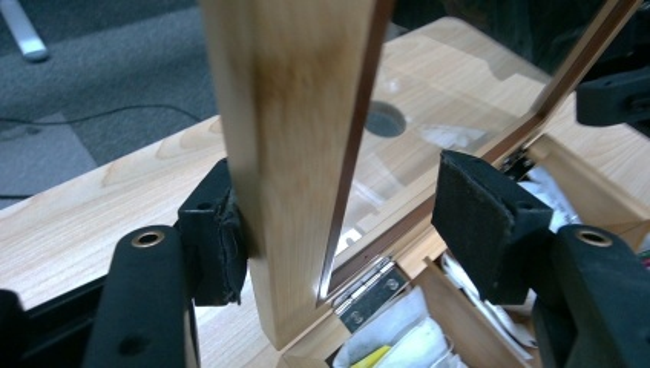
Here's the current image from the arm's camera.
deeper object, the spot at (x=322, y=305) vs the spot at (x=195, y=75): spot at (x=195, y=75)
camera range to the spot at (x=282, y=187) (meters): 0.067
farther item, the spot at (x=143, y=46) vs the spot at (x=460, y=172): spot at (x=143, y=46)
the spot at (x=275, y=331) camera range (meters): 0.120
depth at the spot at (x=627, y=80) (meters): 0.151
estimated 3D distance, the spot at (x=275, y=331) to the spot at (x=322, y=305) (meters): 0.023
